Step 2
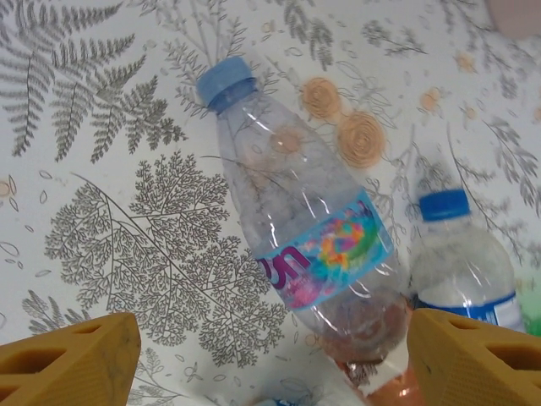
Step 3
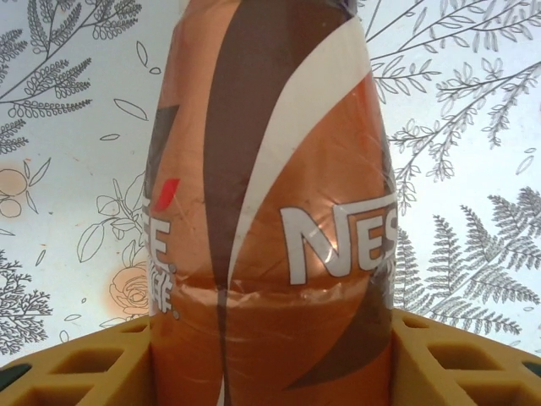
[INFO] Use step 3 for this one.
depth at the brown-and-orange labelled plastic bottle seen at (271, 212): 6 centimetres
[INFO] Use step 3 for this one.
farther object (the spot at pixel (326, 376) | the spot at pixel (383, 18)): The spot at pixel (383, 18)
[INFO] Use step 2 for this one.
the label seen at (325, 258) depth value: 18 centimetres
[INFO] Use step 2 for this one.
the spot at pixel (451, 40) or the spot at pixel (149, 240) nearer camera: The spot at pixel (149, 240)
